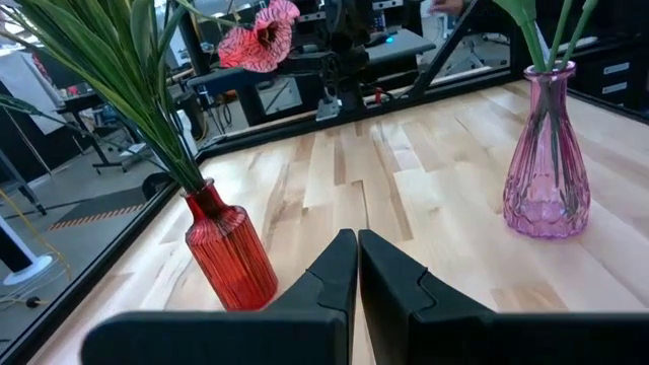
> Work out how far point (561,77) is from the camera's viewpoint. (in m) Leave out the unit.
0.243
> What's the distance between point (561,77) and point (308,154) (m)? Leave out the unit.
0.439
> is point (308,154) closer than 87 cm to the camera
yes
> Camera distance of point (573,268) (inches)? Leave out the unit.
10.1
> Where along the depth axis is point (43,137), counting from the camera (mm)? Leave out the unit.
3874
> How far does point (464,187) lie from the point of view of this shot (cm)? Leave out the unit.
39.5
